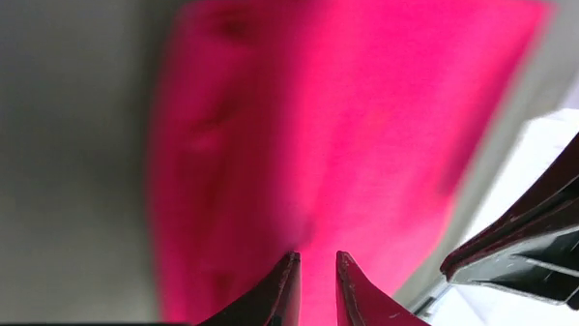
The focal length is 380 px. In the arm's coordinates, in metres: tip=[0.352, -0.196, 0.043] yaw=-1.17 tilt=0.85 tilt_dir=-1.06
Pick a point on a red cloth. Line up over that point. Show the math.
Red cloth: pixel (323, 110)
Going straight down, the gripper lands at: (292, 243)
Offset right in the picture ≈ 0.023 m
Offset up in the picture ≈ 0.049 m
Picture right, in the arm's axes = (cos(yaw), sin(yaw)) = (cos(-1.17), sin(-1.17)) = (0.390, -0.921)
Picture up, in the arm's axes = (-sin(yaw), cos(yaw)) = (0.921, 0.390)
Move = offset right × picture right + offset up × picture up = 0.023 × (0.390, -0.921) + 0.049 × (0.921, 0.390) = (0.054, -0.002) m
New position = tip + move = (0.352, -0.196) + (0.054, -0.002) = (0.406, -0.198) m
Distance to move = √(0.054² + (-0.002)²) = 0.054 m
Already lined up (within 0.02 m)? 0.054 ≥ 0.02, so no
